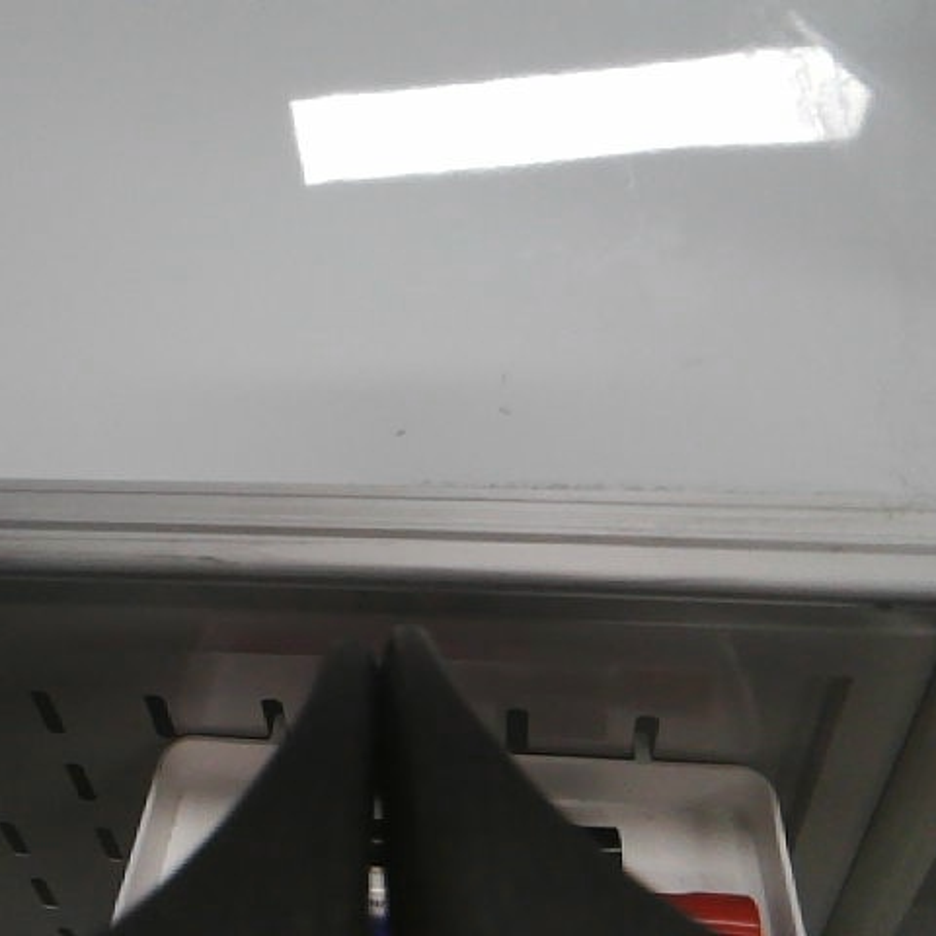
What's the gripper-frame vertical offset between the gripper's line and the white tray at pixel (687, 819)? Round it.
down by 0.15 m
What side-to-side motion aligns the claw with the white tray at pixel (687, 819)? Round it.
right by 0.10 m
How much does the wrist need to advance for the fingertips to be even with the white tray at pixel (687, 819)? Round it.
0.15 m
